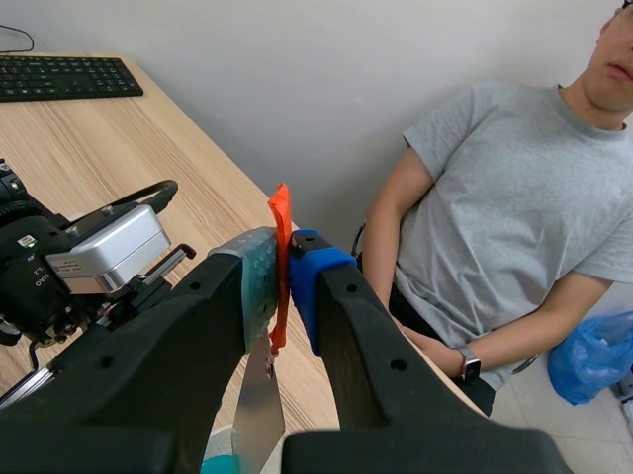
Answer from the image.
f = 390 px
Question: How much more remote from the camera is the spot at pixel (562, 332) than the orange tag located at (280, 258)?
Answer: The spot at pixel (562, 332) is 0.664 m farther back.

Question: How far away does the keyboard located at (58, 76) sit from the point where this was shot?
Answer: Roughly 0.666 m.

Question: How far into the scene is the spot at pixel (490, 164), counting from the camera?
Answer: 0.758 m from the camera.

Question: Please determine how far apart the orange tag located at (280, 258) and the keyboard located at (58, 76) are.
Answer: Looks like 0.758 m.

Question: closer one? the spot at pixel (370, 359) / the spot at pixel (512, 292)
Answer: The spot at pixel (370, 359), it seems.

